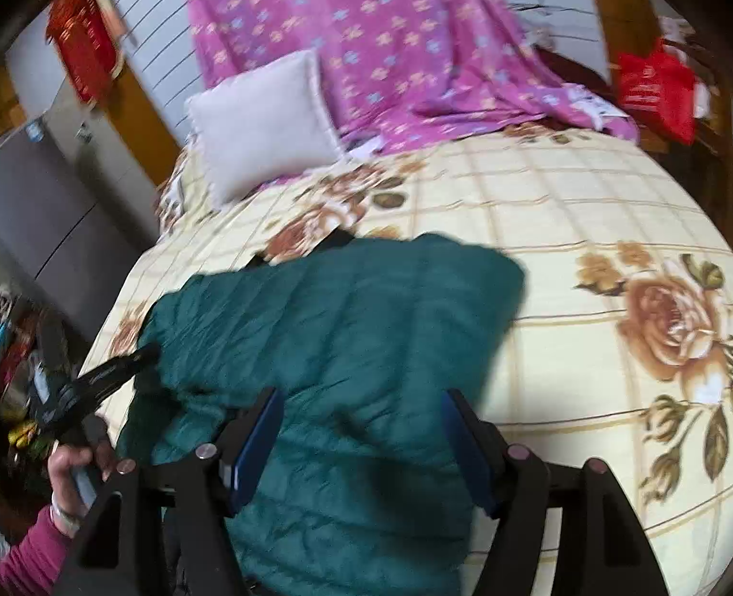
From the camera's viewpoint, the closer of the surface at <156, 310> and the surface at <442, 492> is the surface at <442, 492>.
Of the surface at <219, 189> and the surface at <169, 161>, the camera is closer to the surface at <219, 189>.
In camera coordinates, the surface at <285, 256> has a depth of 43.8 cm.
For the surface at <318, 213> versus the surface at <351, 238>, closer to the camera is the surface at <351, 238>.
